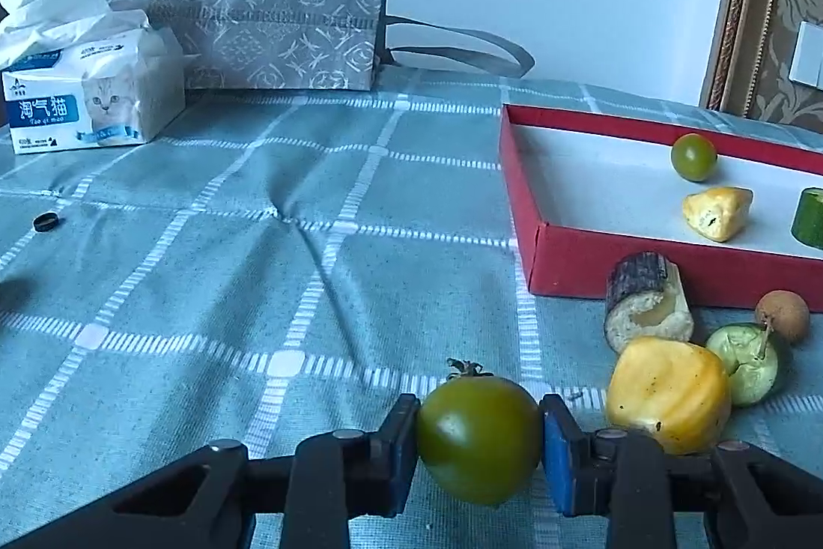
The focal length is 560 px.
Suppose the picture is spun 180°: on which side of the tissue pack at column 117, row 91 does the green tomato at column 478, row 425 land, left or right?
left

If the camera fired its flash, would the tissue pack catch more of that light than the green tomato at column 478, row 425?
no

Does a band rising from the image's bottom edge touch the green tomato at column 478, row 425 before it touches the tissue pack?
yes

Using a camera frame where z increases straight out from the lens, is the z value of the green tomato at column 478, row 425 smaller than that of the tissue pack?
yes

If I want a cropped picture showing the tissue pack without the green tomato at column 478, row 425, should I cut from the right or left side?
right

